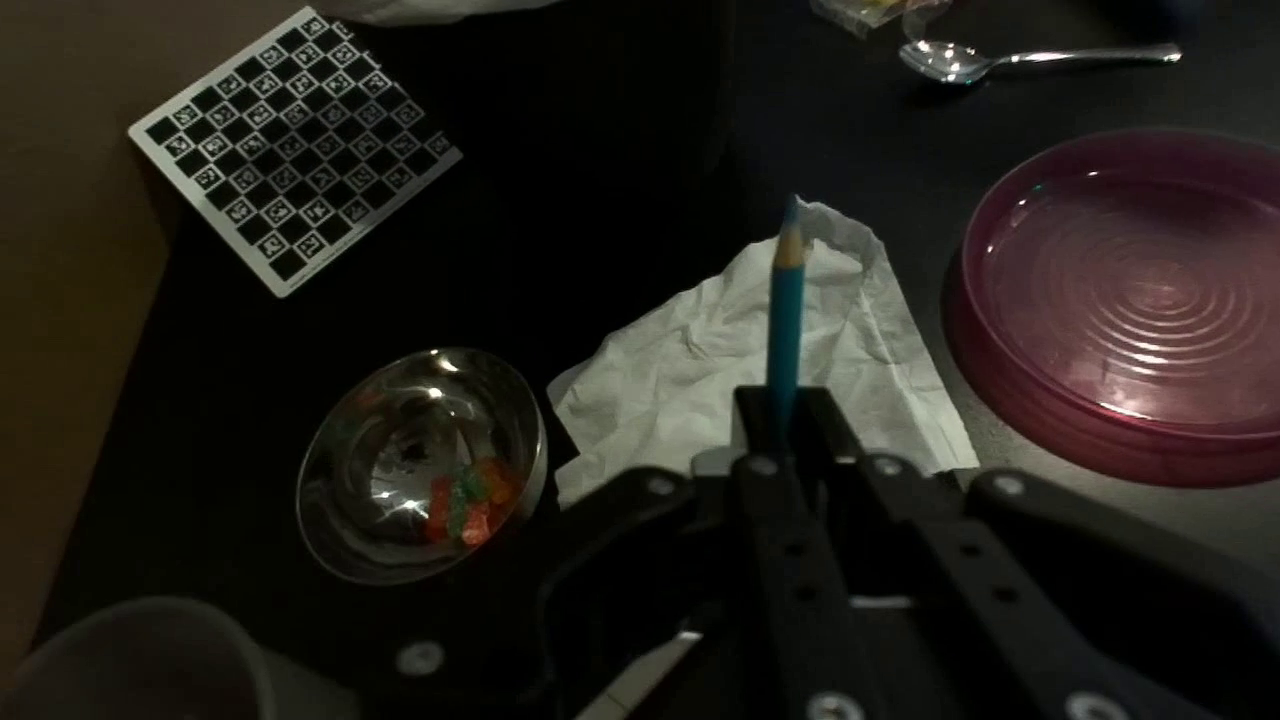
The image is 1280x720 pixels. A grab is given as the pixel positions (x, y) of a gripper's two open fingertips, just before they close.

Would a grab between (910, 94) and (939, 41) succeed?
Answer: Yes

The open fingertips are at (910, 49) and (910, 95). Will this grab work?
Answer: Yes

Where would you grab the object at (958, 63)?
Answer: [[913, 109], [950, 29]]

